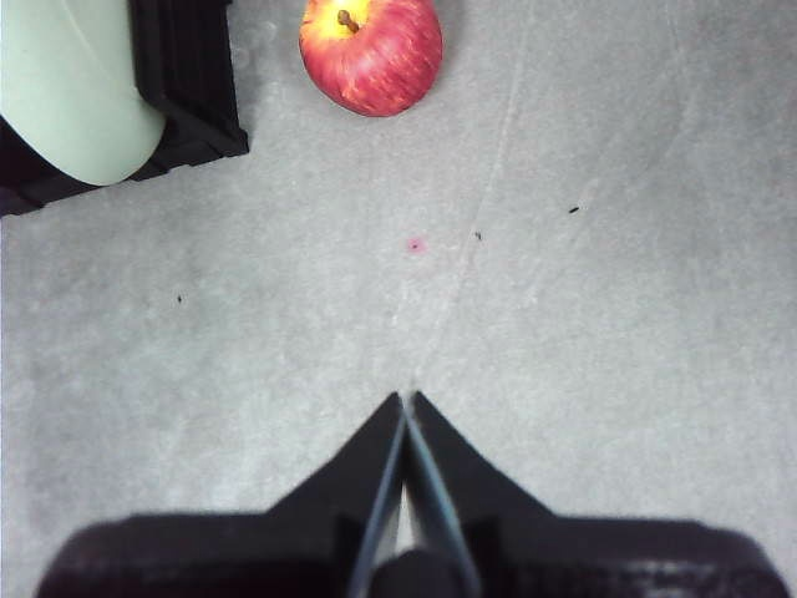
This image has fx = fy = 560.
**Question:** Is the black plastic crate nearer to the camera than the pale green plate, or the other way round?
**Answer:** the pale green plate

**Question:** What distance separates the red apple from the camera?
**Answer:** 10.8 inches

